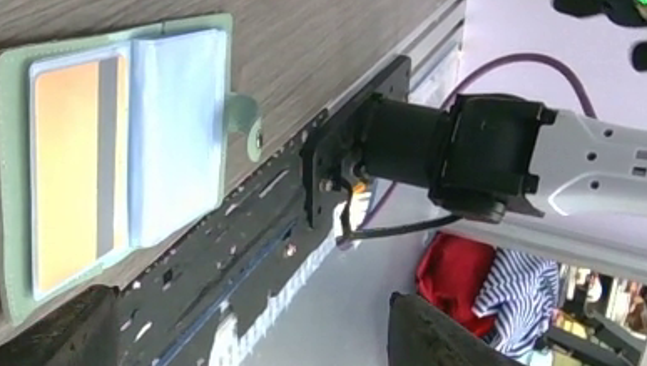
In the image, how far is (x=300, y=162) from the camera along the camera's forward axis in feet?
1.628

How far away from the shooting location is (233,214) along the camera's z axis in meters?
0.422

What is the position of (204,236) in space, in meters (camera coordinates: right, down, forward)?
(-0.067, 0.030, 0.397)

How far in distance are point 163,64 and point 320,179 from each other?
0.732 ft

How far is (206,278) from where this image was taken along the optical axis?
16.17 inches

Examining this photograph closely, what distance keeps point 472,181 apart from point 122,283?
0.269 m

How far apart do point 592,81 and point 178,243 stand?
56.8 centimetres

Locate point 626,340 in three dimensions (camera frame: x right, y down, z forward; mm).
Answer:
(595, 312, 1472)

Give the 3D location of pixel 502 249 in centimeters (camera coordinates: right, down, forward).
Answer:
(22.3, 8.5, 93.2)

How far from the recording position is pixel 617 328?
1475 mm

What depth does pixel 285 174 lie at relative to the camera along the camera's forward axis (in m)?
0.476

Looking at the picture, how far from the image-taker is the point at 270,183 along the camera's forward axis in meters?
0.461

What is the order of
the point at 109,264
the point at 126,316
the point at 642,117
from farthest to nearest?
the point at 642,117 → the point at 126,316 → the point at 109,264

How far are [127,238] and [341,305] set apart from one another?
0.363m

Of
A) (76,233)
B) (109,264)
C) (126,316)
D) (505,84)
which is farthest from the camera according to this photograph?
(505,84)

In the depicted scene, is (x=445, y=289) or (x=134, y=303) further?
(x=445, y=289)

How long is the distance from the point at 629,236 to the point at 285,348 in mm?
500

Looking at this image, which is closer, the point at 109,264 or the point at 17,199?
the point at 17,199

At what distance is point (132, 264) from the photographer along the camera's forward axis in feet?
1.110

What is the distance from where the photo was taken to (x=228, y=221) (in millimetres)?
418

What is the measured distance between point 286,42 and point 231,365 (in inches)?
8.19

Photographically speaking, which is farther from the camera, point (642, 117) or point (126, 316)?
point (642, 117)

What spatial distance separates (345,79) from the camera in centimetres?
54.1
